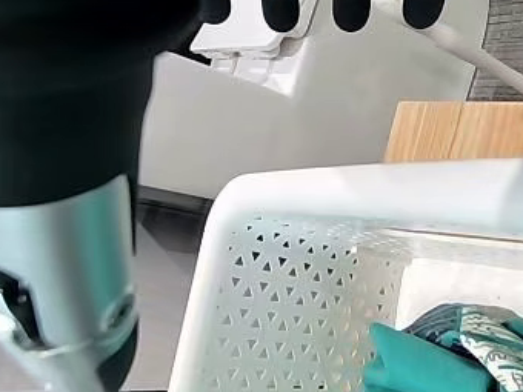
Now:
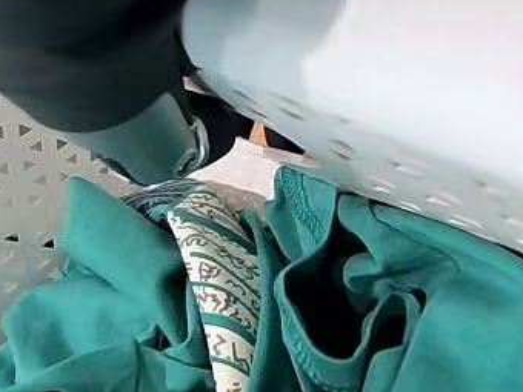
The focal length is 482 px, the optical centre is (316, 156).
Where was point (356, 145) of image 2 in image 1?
moved
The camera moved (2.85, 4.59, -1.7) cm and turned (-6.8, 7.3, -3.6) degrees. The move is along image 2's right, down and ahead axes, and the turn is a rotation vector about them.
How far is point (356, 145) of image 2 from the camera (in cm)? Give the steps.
Match in image 1: it moved, so can't triangulate
Depth ≈ 7.6 cm
